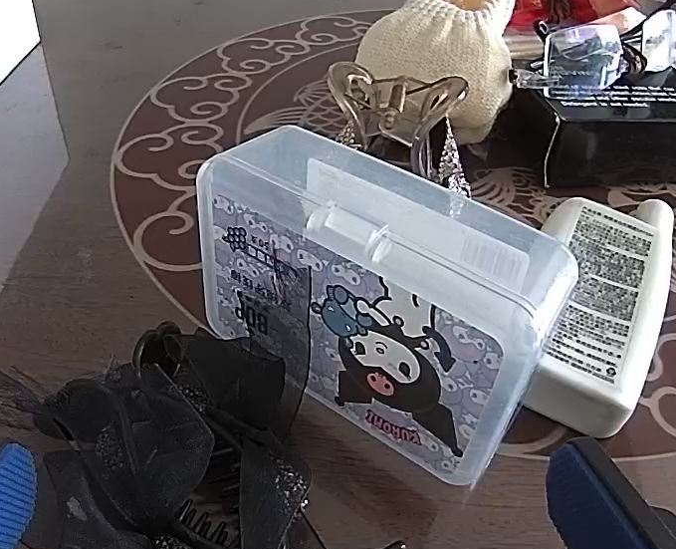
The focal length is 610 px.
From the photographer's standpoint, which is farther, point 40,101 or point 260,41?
point 260,41

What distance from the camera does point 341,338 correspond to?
0.454 ft

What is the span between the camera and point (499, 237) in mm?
124

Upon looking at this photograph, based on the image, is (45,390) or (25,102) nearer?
(45,390)

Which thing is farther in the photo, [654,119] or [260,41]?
[260,41]

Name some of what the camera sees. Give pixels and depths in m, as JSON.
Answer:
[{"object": "cartoon label", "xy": [382, 294], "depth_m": 0.123}, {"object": "cream knitted pouch", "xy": [442, 55], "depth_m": 0.222}, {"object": "black box", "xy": [621, 135], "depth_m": 0.225}, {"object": "white tube", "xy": [601, 314], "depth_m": 0.168}, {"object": "black bow headband", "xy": [183, 473], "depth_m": 0.116}]

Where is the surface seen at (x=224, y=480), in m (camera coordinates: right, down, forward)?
(-0.024, 0.045, 0.125)

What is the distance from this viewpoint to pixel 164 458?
117 millimetres

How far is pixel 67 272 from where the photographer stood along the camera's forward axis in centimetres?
19.6

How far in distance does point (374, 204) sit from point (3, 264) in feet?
0.477

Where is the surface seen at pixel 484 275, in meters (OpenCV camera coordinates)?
(0.028, 0.000, 0.114)

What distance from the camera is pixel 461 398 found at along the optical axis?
0.406 ft

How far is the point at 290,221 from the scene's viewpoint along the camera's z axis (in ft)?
0.428

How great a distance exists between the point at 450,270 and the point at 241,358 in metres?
0.054

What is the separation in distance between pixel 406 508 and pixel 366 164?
8.3 centimetres

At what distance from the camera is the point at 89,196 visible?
22.7 cm

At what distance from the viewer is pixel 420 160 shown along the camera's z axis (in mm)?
185

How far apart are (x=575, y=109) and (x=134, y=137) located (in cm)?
18.8
